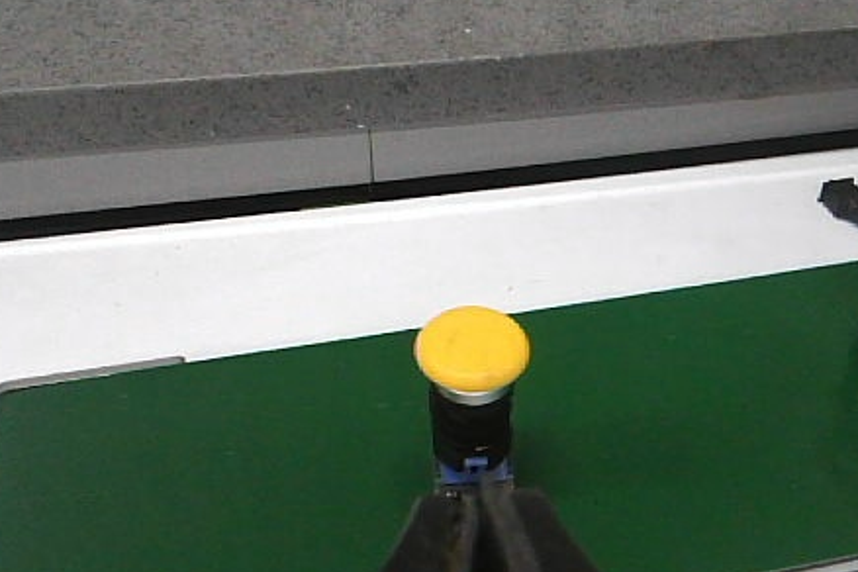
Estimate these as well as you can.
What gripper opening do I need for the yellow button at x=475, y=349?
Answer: I'd put it at 1.4 in.
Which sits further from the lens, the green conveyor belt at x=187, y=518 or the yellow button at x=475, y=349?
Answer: The green conveyor belt, I'd say.
